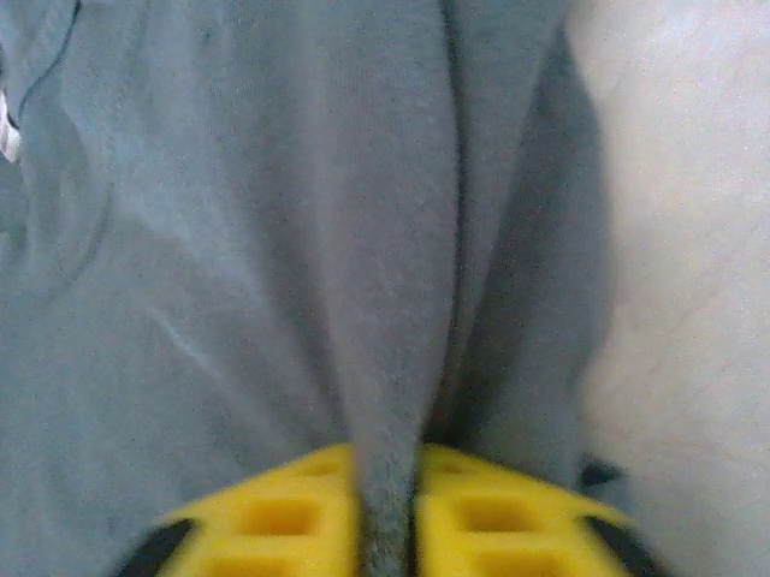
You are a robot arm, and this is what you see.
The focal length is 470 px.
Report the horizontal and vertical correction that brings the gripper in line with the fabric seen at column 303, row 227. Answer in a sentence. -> For a straight-on approach to the fabric, shift the end effector 0.020 m left and 0.036 m up.
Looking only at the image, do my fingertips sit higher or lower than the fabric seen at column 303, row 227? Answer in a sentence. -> In the image, the fingertips appear lower than the fabric seen at column 303, row 227.
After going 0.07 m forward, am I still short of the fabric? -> No
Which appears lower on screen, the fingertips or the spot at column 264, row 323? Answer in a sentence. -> The fingertips are lower in the image.
